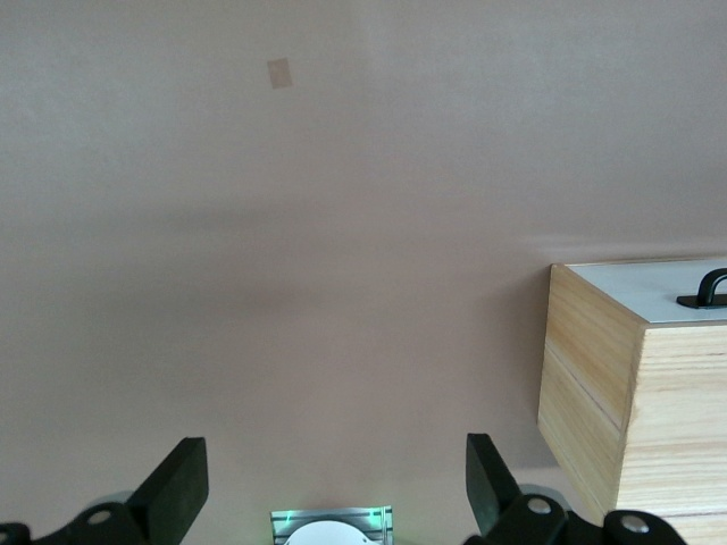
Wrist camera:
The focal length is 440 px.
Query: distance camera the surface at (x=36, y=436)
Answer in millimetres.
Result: ~654 millimetres
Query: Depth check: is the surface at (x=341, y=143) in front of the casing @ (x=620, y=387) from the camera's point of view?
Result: no
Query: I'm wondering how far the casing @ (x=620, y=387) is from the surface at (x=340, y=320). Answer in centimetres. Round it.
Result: ~34 centimetres
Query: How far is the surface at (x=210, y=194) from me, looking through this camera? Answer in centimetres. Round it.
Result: ~54 centimetres
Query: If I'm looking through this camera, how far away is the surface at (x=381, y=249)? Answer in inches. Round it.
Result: ~22 inches
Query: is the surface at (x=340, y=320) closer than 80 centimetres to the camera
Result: yes
